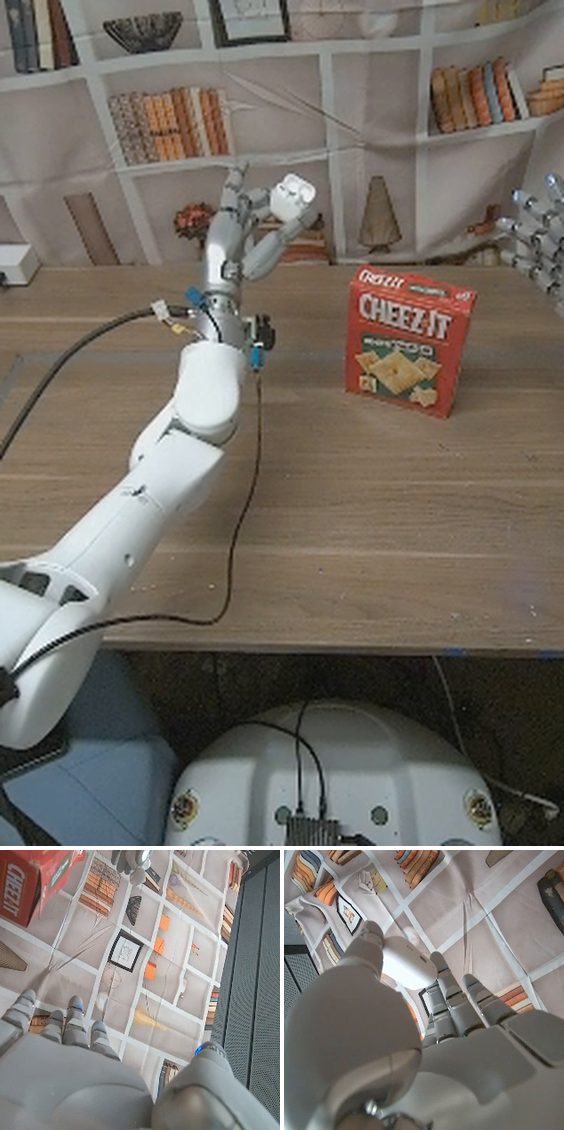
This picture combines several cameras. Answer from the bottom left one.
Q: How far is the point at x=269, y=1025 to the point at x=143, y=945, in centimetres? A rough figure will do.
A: approximately 108 centimetres
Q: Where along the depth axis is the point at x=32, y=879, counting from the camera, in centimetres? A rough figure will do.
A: approximately 12 centimetres
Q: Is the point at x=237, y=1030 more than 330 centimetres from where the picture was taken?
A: nope
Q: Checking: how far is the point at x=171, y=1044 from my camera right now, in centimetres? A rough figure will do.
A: approximately 71 centimetres
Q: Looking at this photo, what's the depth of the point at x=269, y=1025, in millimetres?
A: approximately 1388 millimetres
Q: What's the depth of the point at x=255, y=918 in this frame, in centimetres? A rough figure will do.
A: approximately 186 centimetres
